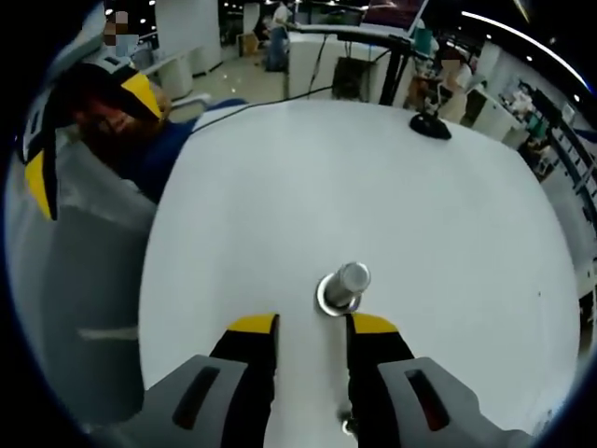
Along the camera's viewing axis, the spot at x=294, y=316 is 6 in out.
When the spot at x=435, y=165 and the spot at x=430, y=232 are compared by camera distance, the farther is the spot at x=435, y=165.
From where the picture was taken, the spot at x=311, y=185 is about 9 in away.
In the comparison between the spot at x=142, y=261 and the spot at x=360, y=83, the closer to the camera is the spot at x=142, y=261.
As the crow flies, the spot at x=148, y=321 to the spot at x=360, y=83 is 95 in.
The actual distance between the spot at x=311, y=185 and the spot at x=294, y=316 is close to 6 in.
